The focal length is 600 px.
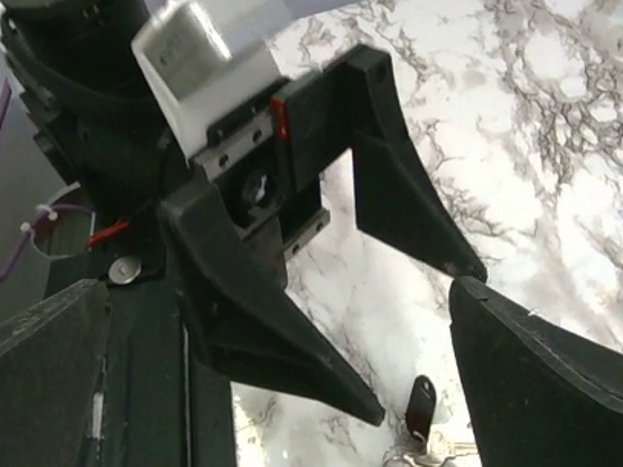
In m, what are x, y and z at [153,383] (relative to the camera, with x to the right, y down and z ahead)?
(-0.120, 0.114, 0.457)

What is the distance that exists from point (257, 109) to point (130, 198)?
1.088 feet

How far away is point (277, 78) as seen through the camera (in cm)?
25.3

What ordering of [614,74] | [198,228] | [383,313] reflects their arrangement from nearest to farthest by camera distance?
[198,228]
[383,313]
[614,74]

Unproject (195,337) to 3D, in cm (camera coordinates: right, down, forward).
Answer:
(-5.0, 4.4, 25.7)

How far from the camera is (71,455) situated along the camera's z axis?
12.6 cm

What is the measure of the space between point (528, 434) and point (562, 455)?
0.012m

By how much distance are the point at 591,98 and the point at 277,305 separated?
1.456 feet

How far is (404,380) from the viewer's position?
419 millimetres

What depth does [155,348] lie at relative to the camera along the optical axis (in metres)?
0.476

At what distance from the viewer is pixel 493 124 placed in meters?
0.555

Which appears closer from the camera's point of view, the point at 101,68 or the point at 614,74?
the point at 101,68

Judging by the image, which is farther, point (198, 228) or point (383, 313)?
point (383, 313)

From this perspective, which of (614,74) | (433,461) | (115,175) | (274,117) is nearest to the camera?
(274,117)

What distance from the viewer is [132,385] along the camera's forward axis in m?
0.459

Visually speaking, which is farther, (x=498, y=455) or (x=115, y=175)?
(x=115, y=175)

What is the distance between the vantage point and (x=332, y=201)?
536mm

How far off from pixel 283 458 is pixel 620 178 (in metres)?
0.342

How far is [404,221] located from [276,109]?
9.2cm

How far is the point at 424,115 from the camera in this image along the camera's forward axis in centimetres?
58.1

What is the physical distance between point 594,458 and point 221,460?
37.0 centimetres

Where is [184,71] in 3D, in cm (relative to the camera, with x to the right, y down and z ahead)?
(-4.4, -5.6, 20.5)

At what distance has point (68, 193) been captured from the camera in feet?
2.014
